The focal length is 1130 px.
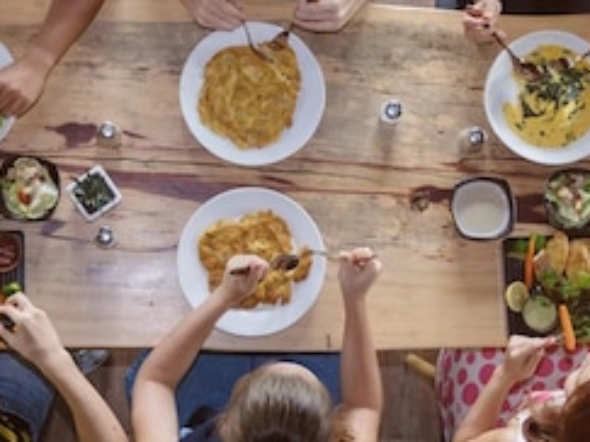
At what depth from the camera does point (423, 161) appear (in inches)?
92.6

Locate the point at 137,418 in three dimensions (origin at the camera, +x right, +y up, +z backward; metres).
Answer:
(-0.33, -0.41, -2.35)

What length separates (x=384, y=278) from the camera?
90.9 inches

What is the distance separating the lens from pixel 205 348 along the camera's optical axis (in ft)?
7.51

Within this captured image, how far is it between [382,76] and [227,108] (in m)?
0.34

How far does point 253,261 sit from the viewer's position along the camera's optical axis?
7.09 feet

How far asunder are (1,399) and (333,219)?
0.85 meters

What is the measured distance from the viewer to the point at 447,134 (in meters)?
2.37

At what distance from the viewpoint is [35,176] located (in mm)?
2225

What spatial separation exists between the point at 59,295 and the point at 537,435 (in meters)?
0.97

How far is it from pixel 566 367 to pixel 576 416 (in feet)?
1.48

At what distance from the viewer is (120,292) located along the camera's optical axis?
224 centimetres

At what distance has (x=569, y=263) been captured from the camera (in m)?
2.34

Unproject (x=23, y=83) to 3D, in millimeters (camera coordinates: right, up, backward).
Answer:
(-542, 273, -2206)

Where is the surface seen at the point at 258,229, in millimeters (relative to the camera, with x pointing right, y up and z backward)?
(-74, -16, -2269)

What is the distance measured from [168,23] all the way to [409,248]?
680 mm

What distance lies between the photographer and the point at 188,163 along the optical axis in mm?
2297

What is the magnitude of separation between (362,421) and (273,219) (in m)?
0.48
